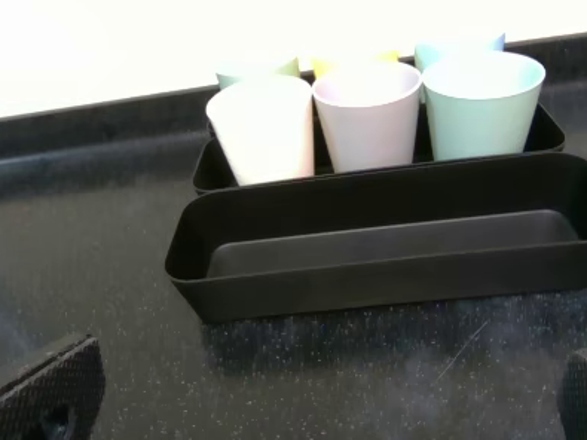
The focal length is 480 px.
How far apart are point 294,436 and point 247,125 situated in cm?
20.9

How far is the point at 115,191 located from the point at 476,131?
0.32 m

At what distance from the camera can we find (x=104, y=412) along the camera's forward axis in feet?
0.86

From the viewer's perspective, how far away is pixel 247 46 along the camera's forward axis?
1.601 feet

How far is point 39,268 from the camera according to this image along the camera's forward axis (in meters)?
0.38

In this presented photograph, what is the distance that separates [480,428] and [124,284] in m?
0.25

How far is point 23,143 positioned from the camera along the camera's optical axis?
0.53m

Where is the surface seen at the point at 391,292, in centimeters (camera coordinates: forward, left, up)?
(27.4, -5.7, -4.1)

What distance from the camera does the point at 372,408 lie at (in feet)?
0.78

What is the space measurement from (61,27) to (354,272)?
0.42 m

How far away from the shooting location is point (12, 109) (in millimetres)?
561

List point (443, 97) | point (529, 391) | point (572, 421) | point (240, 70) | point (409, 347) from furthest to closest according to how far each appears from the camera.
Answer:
1. point (240, 70)
2. point (443, 97)
3. point (409, 347)
4. point (529, 391)
5. point (572, 421)

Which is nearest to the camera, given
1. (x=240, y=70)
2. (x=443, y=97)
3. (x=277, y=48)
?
(x=443, y=97)

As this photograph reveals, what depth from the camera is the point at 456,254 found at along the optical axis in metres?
0.25

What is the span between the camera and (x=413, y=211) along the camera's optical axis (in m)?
0.33

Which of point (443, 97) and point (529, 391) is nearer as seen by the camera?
point (529, 391)

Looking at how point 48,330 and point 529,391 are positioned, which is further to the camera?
point 48,330

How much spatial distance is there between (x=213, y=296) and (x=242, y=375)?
4.7cm

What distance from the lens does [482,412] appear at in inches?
8.93

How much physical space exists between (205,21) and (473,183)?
31.6 cm

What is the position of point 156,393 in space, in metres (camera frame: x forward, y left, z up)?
(0.268, 0.076, -0.096)

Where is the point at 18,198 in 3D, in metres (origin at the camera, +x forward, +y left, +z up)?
(0.468, 0.263, 0.021)

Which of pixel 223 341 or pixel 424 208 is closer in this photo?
pixel 223 341
